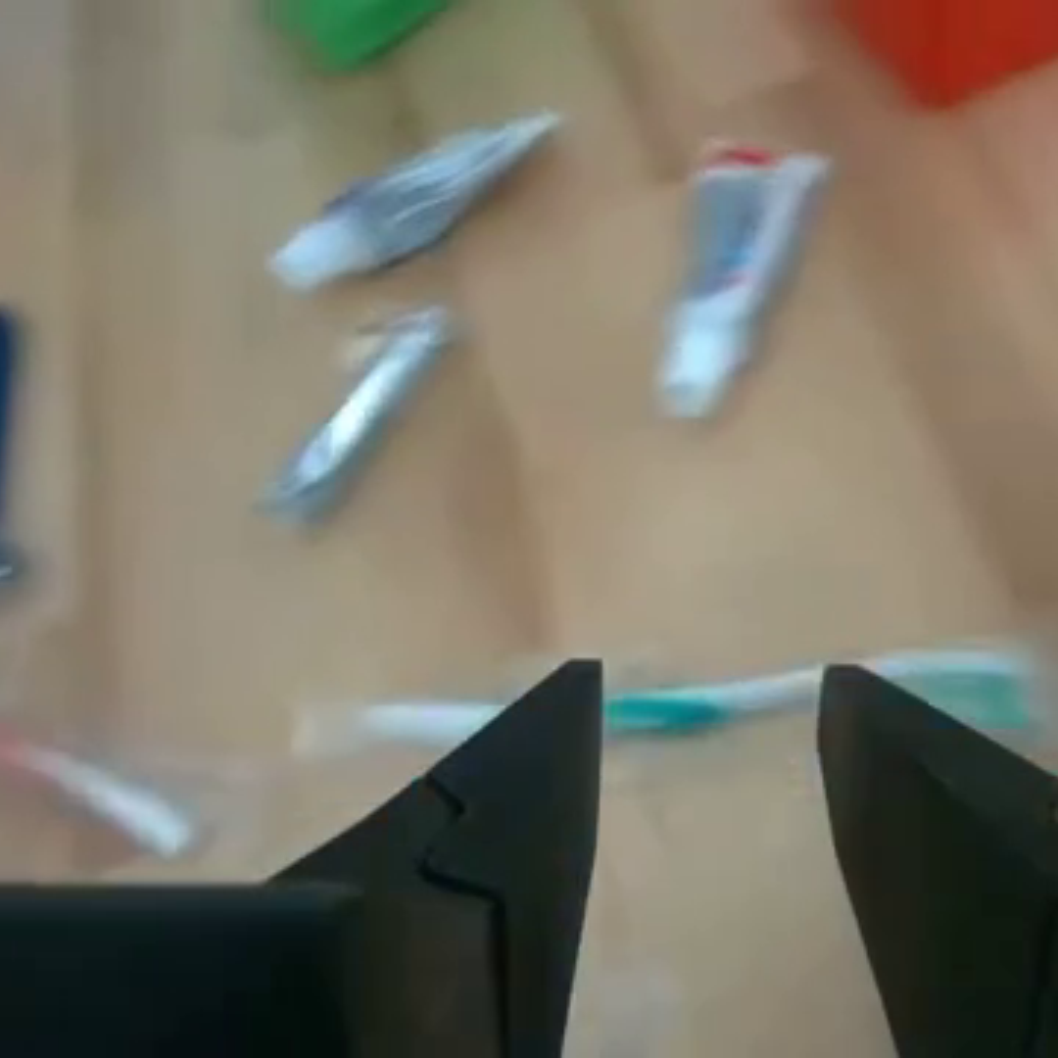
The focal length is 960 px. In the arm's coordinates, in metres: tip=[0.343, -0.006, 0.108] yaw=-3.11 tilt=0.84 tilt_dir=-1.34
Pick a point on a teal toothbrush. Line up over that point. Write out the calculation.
Teal toothbrush: pixel (677, 709)
Where the gripper would land: (802, 849)
Gap right in the image ≈ -0.026 m
Gap up in the image ≈ 0.031 m
Image right, in the arm's axes = (cos(yaw), sin(yaw)) = (cos(-3.11), sin(-3.11)) = (-1.000, -0.032)
Image up, in the arm's axes = (-sin(yaw), cos(yaw)) = (0.032, -1.000)
Move = gap right * image right + gap up * image up = -0.026 * (-1.000, -0.032) + 0.031 * (0.032, -1.000) = (0.027, -0.030) m
Goal = tip + move = (0.343, -0.006) + (0.027, -0.030) = (0.370, -0.036) m
Distance to move = sqrt(0.027^2 + (-0.030)^2) = 0.040 m
Lined up before moving (within 0.02 m)? 0.040 >= 0.02, so no
